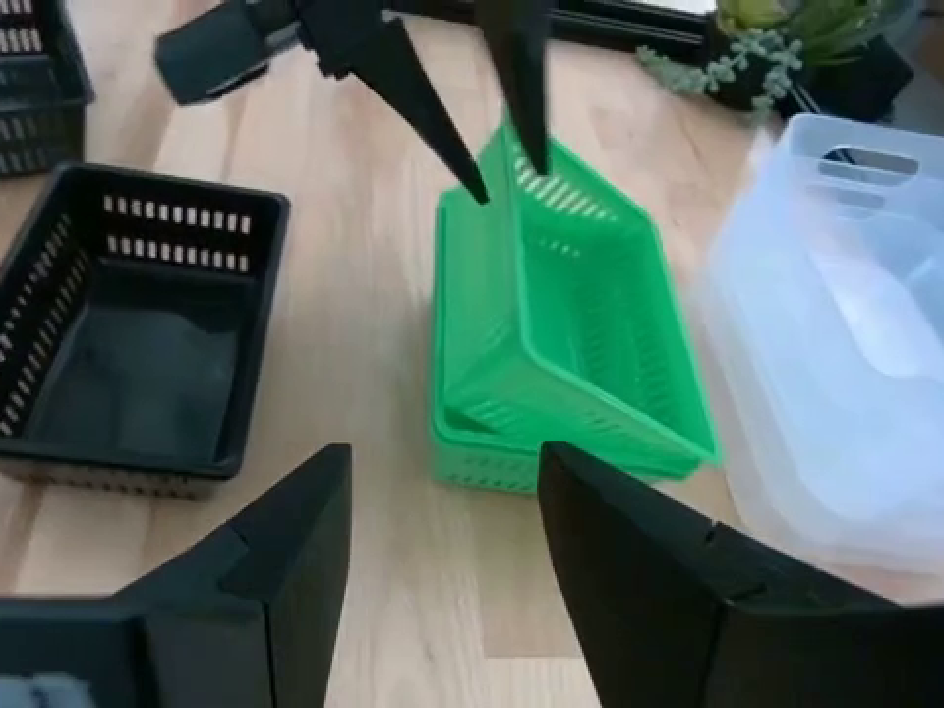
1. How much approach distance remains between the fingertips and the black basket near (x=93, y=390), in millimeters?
175 mm.
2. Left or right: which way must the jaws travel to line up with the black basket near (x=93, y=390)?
Left.
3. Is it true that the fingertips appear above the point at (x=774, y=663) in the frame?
Yes.
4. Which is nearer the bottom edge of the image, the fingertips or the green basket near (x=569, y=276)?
The fingertips.
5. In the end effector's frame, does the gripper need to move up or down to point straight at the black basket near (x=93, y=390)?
Down.
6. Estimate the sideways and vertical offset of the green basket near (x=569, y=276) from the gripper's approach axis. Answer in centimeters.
Right by 9.3 cm; down by 2.9 cm.
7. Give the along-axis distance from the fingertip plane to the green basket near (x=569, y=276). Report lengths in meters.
0.260 m.
